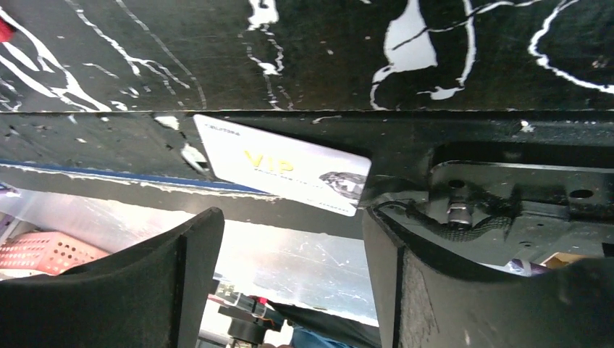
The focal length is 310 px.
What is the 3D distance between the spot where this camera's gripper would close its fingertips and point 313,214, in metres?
0.053

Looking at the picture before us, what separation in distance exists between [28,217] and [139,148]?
0.585m

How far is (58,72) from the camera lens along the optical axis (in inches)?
5.52

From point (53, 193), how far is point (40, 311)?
0.383 metres

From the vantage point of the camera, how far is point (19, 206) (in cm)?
49.4

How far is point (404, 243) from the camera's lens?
0.094 m

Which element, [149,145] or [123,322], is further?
[149,145]

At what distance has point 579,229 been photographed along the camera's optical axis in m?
0.135

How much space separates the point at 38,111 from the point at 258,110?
14.3cm

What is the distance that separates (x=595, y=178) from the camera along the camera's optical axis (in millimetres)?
107

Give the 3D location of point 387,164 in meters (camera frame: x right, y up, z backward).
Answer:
(0.035, 0.006, -0.139)

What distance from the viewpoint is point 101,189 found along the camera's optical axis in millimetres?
278

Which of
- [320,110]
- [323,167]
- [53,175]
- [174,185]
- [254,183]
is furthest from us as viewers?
[53,175]

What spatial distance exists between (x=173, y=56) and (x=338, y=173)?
0.084 meters

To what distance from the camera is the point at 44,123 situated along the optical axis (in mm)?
199

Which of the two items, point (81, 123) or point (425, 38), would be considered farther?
point (81, 123)

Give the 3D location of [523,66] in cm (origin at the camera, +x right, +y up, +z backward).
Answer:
(5.7, 2.9, -8.2)

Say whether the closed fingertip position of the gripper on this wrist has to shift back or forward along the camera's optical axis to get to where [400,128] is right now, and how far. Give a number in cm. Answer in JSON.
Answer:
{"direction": "back", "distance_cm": 3.2}

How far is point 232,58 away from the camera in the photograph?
10.6 cm

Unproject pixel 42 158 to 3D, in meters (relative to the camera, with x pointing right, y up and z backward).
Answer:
(-0.221, 0.016, -0.258)

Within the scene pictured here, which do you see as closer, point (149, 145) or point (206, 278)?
point (206, 278)

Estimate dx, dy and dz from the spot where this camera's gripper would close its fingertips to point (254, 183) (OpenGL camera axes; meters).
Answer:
(-0.023, 0.014, -0.035)

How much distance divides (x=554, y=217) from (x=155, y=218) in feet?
1.073

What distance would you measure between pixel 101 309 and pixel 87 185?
10.50 inches

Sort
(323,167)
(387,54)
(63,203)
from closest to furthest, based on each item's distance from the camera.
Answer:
(387,54) < (323,167) < (63,203)

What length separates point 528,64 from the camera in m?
0.081

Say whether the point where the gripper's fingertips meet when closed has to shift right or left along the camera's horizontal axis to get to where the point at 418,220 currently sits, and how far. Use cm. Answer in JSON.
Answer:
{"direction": "right", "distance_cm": 5.9}
